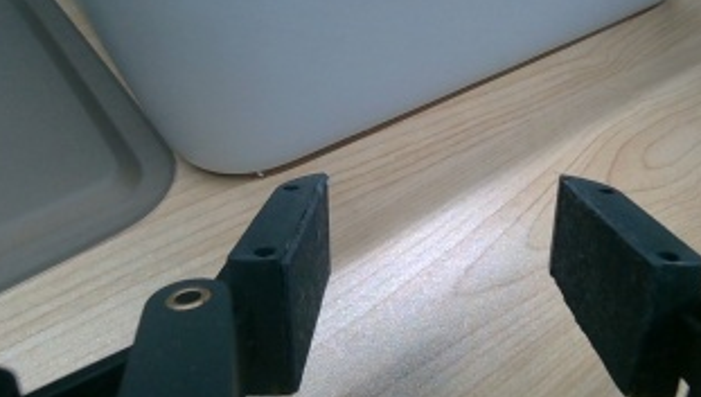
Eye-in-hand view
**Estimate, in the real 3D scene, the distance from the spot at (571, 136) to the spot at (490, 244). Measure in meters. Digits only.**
0.068

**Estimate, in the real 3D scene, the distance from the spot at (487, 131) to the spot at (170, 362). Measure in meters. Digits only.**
0.157

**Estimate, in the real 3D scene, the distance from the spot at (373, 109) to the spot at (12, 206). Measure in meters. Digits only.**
0.119

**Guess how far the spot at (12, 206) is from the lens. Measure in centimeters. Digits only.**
16.1

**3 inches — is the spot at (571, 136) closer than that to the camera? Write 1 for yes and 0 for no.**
0

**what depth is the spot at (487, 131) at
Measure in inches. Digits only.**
7.4

